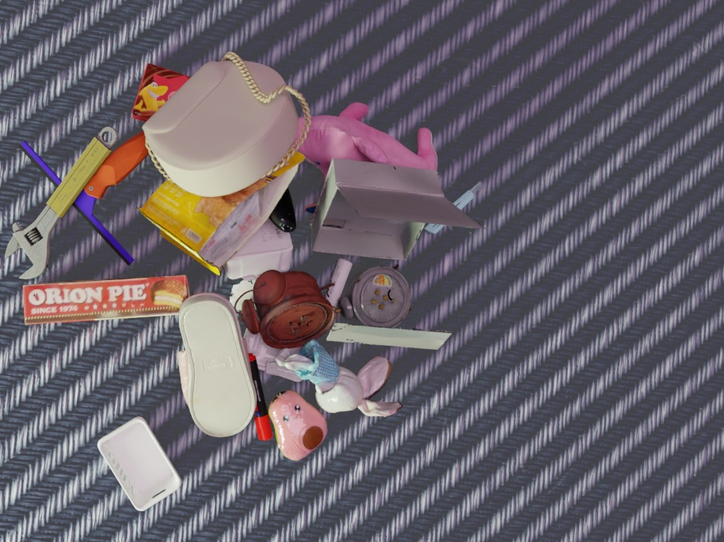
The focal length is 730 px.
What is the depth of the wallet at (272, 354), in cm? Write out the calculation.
Endpoints: (245, 332), (301, 380)
Physical size ≈ 11.9 cm
Apparent size = √((301 - 245)² + (380 - 332)²) = 74 px
Distance from the camera = focal length × physical size / apparent size = 730 × 11.9 / 74 = 117.4 cm
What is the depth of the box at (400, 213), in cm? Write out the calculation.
Endpoints: (317, 205), (480, 224)
Physical size ≈ 23.2 cm
Apparent size = √((480 - 317)² + (224 - 205)²) = 164 px
Distance from the camera = focal length × physical size / apparent size = 730 × 23.2 / 164 = 103.3 cm
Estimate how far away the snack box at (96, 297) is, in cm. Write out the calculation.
Endpoints: (23, 305), (189, 294)
Physical size ≈ 25.0 cm
Apparent size = √((189 - 23)² + (305 - 294)²) = 166 px
Distance from the camera = focal length × physical size / apparent size = 730 × 25.0 / 166 = 109.9 cm
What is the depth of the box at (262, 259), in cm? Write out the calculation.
Endpoints: (290, 236), (229, 298)
Physical size ≈ 13.8 cm
Apparent size = √((290 - 229)² + (298 - 236)²) = 87 px
Distance from the camera = focal length × physical size / apparent size = 730 × 13.8 / 87 = 115.8 cm
